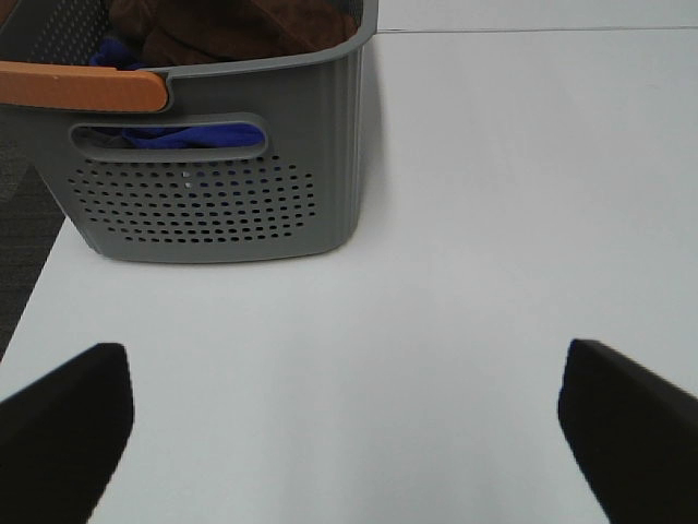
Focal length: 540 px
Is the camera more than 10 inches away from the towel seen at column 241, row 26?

Yes

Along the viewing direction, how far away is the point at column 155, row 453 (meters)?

Around 0.350 meters

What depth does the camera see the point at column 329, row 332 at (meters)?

Around 0.406 meters

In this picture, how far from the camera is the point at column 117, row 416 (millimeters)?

Around 112 millimeters

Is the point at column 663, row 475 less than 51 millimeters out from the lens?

No

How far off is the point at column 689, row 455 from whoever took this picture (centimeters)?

Around 8.1 centimeters

